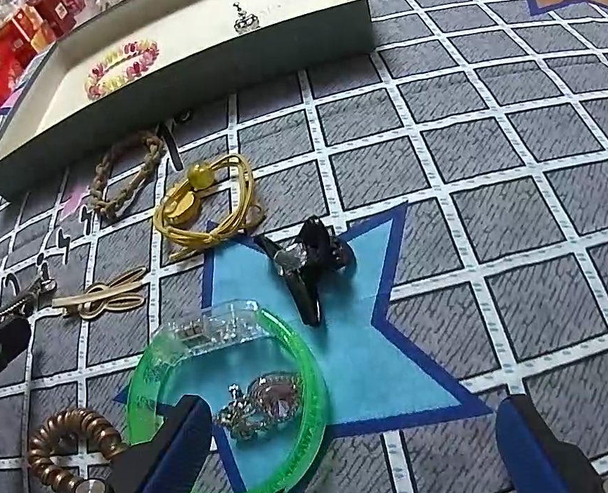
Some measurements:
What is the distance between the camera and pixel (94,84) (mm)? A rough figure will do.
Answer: 312
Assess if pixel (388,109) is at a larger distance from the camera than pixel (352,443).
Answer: Yes
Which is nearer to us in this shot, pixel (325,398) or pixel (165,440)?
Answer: pixel (165,440)
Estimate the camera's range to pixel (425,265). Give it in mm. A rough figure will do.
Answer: 152
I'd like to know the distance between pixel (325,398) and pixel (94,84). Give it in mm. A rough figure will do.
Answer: 315
